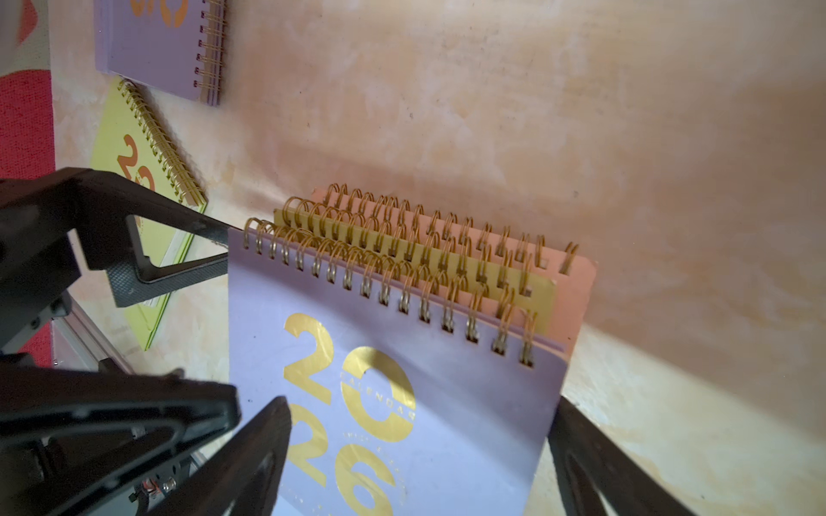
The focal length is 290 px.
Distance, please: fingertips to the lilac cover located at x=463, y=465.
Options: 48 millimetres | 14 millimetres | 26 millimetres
26 millimetres
